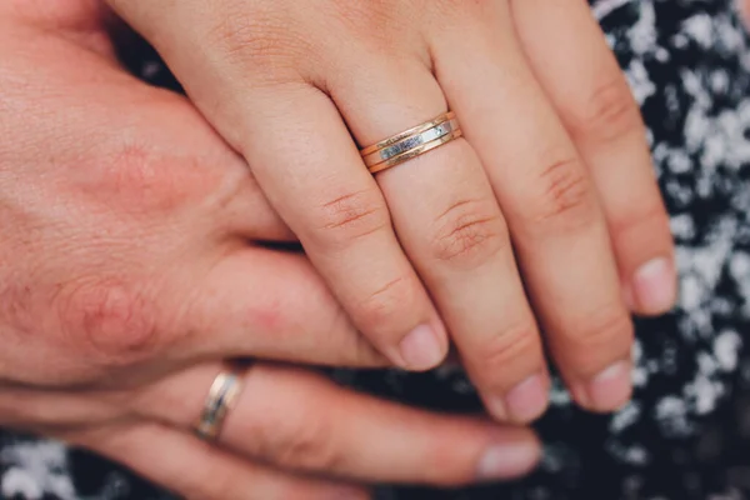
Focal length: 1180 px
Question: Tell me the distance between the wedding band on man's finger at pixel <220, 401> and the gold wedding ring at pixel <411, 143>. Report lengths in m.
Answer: 0.071 metres

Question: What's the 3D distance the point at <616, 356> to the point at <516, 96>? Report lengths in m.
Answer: 0.060 metres

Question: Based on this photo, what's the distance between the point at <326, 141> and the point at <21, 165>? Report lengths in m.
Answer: 0.059 metres

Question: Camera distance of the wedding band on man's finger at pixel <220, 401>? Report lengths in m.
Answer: 0.248 metres

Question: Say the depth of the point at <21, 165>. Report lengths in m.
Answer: 0.225 metres

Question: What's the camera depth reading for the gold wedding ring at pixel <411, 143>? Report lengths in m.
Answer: 0.218 metres

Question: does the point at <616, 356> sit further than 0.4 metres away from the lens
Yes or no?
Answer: no

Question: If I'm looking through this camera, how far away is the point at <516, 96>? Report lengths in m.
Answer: 0.224 metres

